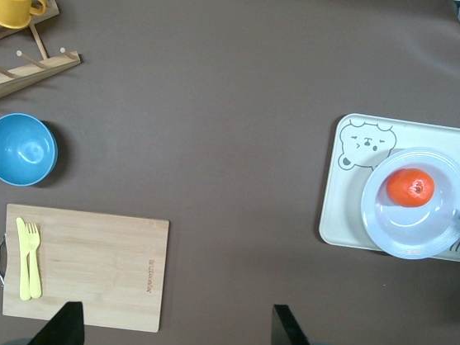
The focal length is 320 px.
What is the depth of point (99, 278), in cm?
65.9
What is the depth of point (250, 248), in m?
0.663
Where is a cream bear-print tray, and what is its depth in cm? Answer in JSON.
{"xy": [367, 139], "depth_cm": 63.8}
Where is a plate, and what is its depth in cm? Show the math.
Location: (409, 233)
Edges: (410, 148), (410, 258)
Size in pixels = 258 − 148 = 110 px
Physical size ≈ 22.0 cm
Depth = focal length × physical size ÷ size in pixels = 320 × 22.0 ÷ 110 = 64.0 cm
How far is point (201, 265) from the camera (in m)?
0.666
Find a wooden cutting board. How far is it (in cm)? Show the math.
Location: (101, 260)
Edges: (7, 259), (164, 276)
Size in pixels = √((164 − 7)² + (276 − 259)²) = 158 px
Physical size ≈ 32.7 cm
Depth = focal length × physical size ÷ size in pixels = 320 × 32.7 ÷ 158 = 66.2 cm
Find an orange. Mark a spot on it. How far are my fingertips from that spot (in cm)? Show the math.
Where the fingertips would meet: pixel (178, 322), depth ≈ 16.4 cm
Orange: pixel (409, 186), depth ≈ 58.8 cm
Ahead = object depth − fingertip depth = 58.8 − 16.4 = 42.4 cm
Right of the fingertips ≈ 40.1 cm
Down from the fingertips ≈ -9.1 cm
Distance = √(ahead² + right² + down²) = √(42.4² + 40.1² + (-9.1)²) = 59.1 cm
